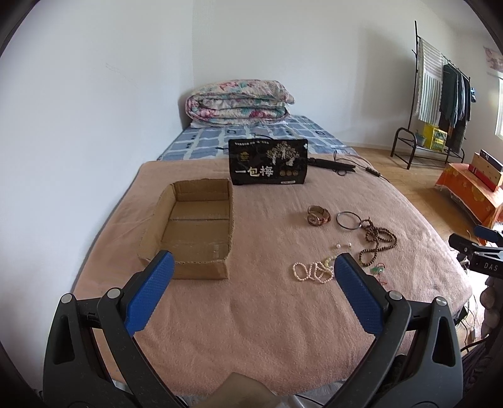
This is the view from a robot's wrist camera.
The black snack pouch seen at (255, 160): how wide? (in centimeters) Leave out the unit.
13.5
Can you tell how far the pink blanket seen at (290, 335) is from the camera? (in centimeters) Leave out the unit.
23.9
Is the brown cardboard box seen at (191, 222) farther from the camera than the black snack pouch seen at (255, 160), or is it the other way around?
black snack pouch
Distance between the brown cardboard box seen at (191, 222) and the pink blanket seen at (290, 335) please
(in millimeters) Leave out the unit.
328
